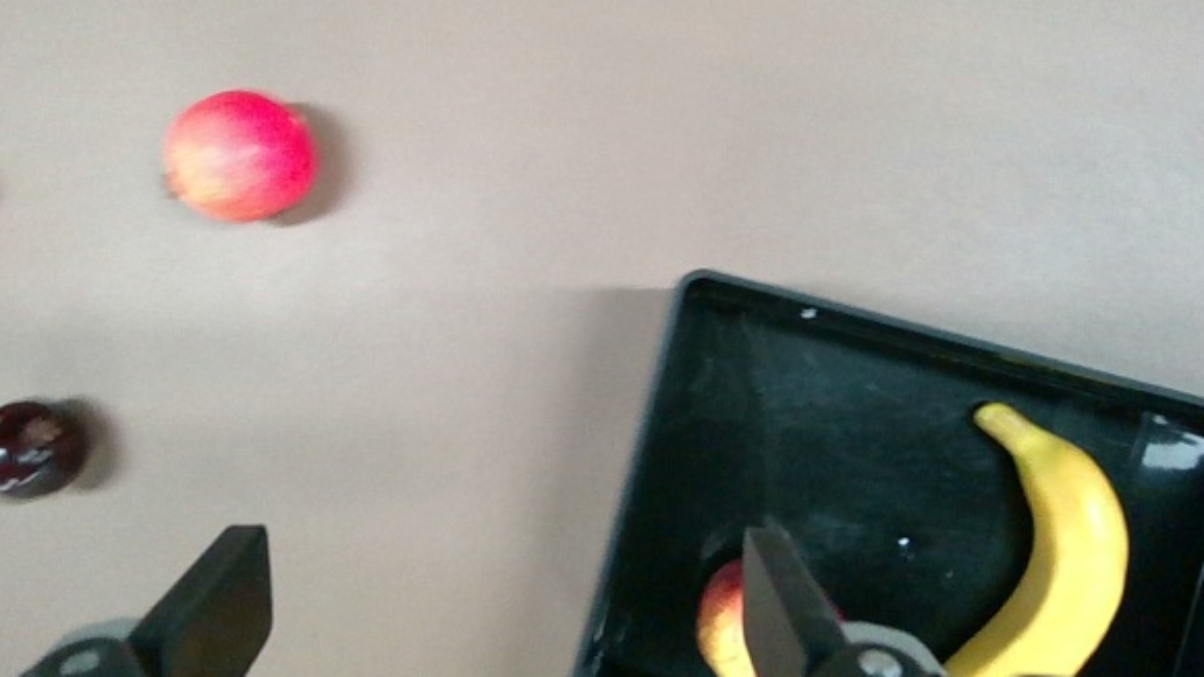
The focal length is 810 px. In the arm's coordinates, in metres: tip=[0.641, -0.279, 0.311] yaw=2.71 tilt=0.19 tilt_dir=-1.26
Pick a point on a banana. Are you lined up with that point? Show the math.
Banana: pixel (1051, 626)
Going straight down, the gripper lands at: (609, 397)
Error right in the picture ≈ 0.214 m
Error up in the picture ≈ -0.105 m
Picture right, in the arm's axes = (cos(yaw), sin(yaw)) = (cos(2.71), sin(2.71)) = (-0.908, 0.418)
Picture up, in the arm's axes = (-sin(yaw), cos(yaw)) = (-0.418, -0.908)
Move = error right * picture right + error up * picture up = 0.214 * (-0.908, 0.418) + (-0.105) * (-0.418, -0.908) = (-0.150, 0.185) m
Target = tip + move = (0.641, -0.279) + (-0.150, 0.185) = (0.491, -0.094) m
Distance to move = sqrt((-0.150)^2 + 0.185^2) = 0.238 m
Lined up (within 0.02 m)? 0.238 >= 0.02, so no
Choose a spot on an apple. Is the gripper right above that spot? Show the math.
Apple: pixel (239, 152)
Going straight down, the gripper lands at: (609, 397)
Error right in the picture ≈ -0.191 m
Error up in the picture ≈ 0.140 m
Picture right, in the arm's axes = (cos(yaw), sin(yaw)) = (cos(2.71), sin(2.71)) = (-0.908, 0.418)
Picture up, in the arm's axes = (-sin(yaw), cos(yaw)) = (-0.418, -0.908)
Move = error right * picture right + error up * picture up = -0.191 * (-0.908, 0.418) + 0.140 * (-0.418, -0.908) = (0.115, -0.207) m
Target = tip + move = (0.641, -0.279) + (0.115, -0.207) = (0.756, -0.486) m
Distance to move = sqrt(0.115^2 + (-0.207)^2) = 0.237 m
Lined up (within 0.02 m)? 0.237 >= 0.02, so no
